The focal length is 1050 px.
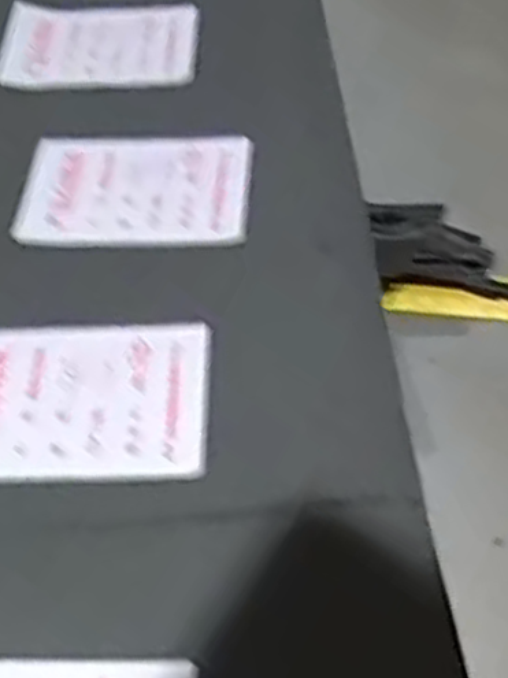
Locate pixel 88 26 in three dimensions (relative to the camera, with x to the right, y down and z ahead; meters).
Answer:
(-0.095, -0.178, 0.594)

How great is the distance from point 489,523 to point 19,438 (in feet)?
3.43

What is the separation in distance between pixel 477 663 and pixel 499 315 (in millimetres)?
562

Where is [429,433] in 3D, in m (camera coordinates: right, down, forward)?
(0.243, 0.131, 1.462)

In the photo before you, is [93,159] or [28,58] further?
[28,58]

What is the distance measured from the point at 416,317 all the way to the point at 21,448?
128.7cm

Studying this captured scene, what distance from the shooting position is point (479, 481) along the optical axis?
1368mm

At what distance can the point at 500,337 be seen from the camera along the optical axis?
1.55 m

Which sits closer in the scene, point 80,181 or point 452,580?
point 80,181

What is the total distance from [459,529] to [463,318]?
0.38 meters

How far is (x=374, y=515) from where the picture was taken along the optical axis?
36.8cm

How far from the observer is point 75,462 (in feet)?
1.29

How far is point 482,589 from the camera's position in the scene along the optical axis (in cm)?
130.3

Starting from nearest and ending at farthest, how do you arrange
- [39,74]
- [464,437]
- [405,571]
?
[405,571], [39,74], [464,437]

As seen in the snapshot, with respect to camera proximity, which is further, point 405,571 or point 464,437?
point 464,437

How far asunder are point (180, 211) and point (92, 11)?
183 mm

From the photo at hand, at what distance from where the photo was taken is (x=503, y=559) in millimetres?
1326

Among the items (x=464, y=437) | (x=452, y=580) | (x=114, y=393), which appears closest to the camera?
(x=114, y=393)

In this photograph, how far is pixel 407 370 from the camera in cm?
149.9

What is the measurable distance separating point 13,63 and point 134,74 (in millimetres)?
68

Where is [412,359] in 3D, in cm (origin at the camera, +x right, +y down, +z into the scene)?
(22.8, 2.9, 150.8)

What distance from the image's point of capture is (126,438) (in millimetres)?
400

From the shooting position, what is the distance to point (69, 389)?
417mm
